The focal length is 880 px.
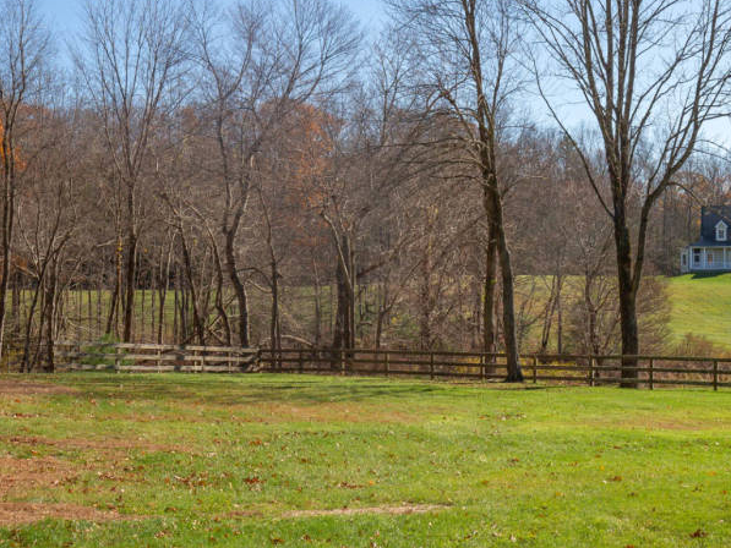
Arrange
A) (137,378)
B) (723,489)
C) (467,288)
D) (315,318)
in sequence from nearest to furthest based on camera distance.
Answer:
1. (723,489)
2. (137,378)
3. (467,288)
4. (315,318)

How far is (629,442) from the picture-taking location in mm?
14897

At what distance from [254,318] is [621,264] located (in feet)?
88.8

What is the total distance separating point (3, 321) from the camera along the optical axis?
32967 millimetres

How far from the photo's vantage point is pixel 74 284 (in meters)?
49.4

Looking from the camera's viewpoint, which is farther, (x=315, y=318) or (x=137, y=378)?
(x=315, y=318)

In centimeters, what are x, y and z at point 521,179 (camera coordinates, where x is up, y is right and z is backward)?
(341, 562, -3135)

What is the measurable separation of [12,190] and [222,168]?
7941 millimetres

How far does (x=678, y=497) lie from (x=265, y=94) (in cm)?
2929

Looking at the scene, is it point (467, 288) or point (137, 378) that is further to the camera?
point (467, 288)

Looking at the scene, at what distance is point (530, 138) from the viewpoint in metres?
35.0

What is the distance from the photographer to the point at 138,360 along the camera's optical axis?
3095 cm

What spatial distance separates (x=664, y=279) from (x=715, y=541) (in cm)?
4114

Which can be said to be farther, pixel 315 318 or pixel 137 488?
pixel 315 318

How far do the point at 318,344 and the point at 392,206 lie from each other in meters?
9.01

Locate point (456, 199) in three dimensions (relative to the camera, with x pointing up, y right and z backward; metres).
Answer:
(3.08, 3.82, -36.57)

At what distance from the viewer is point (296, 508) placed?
1039 centimetres

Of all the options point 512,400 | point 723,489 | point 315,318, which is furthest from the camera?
point 315,318

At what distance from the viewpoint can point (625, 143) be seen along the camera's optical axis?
2588 centimetres

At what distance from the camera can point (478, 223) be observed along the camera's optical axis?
3470cm

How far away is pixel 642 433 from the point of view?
1580 centimetres

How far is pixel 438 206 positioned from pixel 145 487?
26824 mm

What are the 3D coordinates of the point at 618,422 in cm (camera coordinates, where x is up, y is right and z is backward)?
(-302, 515, -1747)
